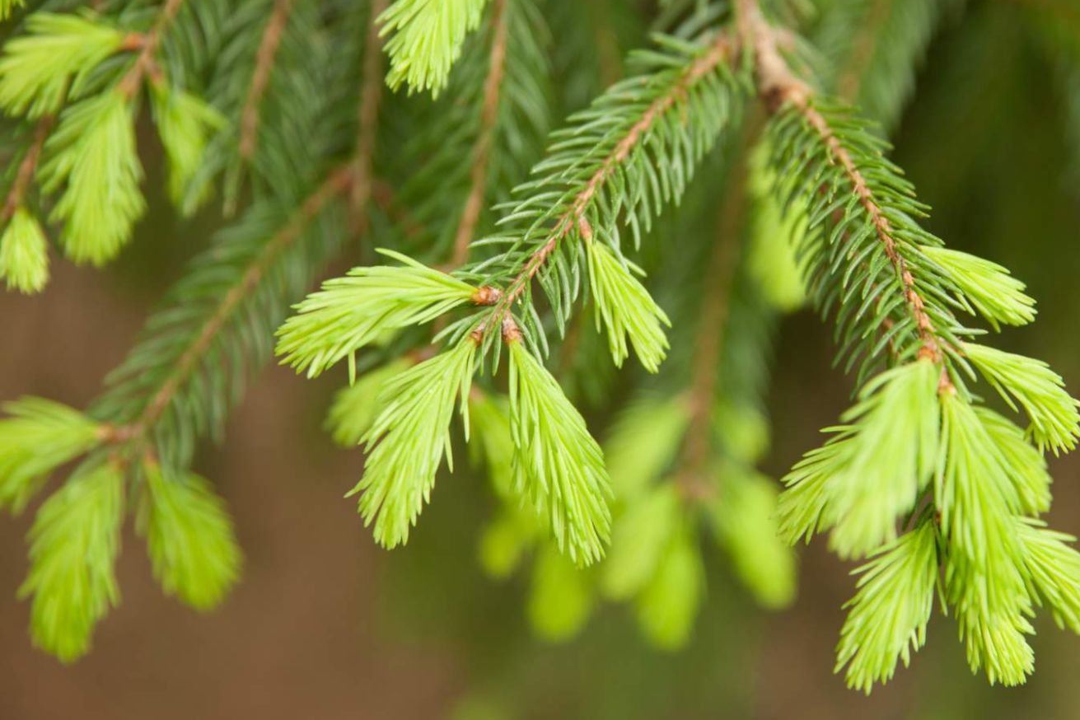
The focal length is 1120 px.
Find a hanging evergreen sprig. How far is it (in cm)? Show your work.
Pixel: (610, 181)
Opposite edges: (485, 334), (725, 36)
Size in the image = √((725 − 485)² + (334 − 36)²) = 383 px
Real size ≈ 7.7 cm
Depth = focal length × real size / size in the image = 1120 × 7.7 / 383 = 22.5 cm
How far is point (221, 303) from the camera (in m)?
0.264
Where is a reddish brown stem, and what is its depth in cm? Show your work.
Pixel: (712, 340)
Opposite edges: (689, 496), (738, 159)
Size in the image = √((738 − 689)² + (496 − 159)²) = 341 px
Real size ≈ 9.9 cm
Depth = focal length × real size / size in the image = 1120 × 9.9 / 341 = 32.5 cm
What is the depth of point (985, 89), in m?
0.370
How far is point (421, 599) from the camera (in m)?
0.449
